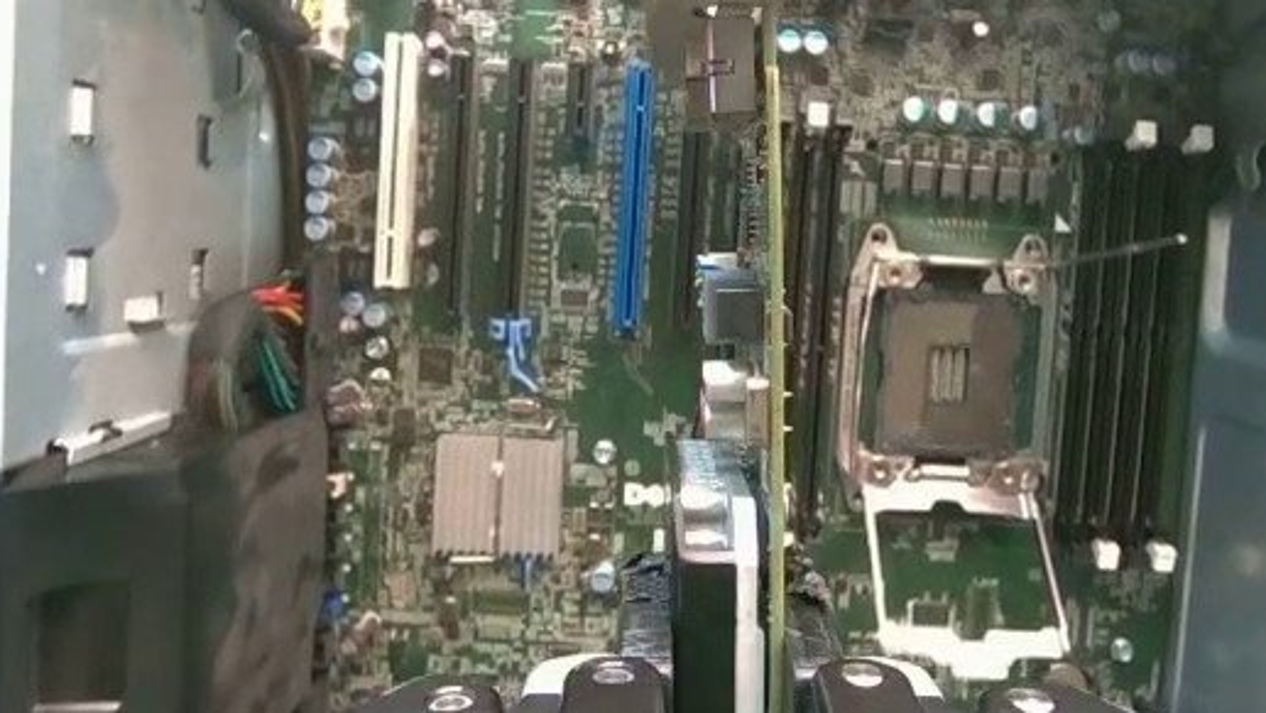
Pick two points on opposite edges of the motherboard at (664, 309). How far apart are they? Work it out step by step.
True span ~ 30.4 cm
Opposite edges: (341, 309), (1193, 309)
Apparent span = 1193 - 341 = 852 px
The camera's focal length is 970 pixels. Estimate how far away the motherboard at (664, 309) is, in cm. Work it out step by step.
Distance from the camera = focal length * true span / apparent span = 970 * 30.4 / 852 = 34.6 cm
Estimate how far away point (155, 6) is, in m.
0.25
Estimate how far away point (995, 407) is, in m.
0.35
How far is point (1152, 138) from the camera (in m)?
0.33
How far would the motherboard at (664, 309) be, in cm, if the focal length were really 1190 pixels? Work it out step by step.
Distance from the camera = focal length * true span / apparent span = 1190 * 30.4 / 852 = 42.5 cm
